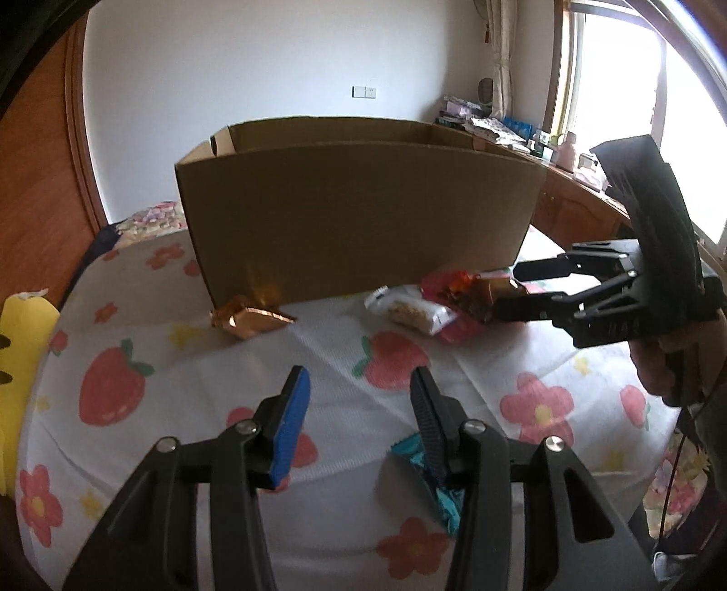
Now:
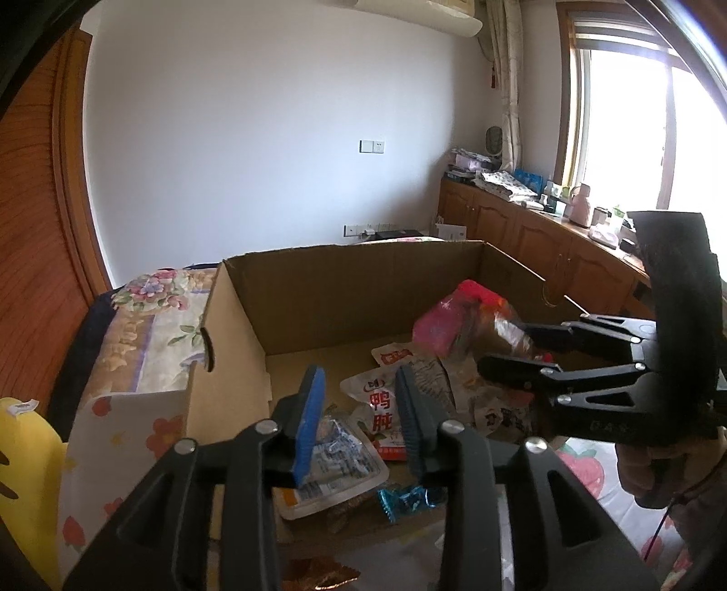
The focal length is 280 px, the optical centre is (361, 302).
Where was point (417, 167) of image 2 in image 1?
[409, 113]
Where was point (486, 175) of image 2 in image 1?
[476, 120]
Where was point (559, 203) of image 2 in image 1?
[546, 149]
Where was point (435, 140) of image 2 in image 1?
[427, 88]
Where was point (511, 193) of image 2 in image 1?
[499, 137]
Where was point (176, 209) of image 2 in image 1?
[176, 154]
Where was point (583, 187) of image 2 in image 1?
[569, 134]
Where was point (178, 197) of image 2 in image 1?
[177, 144]
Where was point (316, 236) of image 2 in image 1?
hidden
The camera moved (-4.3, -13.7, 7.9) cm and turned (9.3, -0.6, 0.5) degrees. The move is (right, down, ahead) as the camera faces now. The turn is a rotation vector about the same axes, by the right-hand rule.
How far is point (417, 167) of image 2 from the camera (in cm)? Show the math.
Match in image 1: (409, 113)
Lens distortion: too large to triangulate
Depth by eye ~ 178.7 cm
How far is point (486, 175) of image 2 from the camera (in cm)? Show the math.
Match in image 1: (476, 120)
Lens distortion: too large to triangulate
Depth by eye ~ 148.8 cm
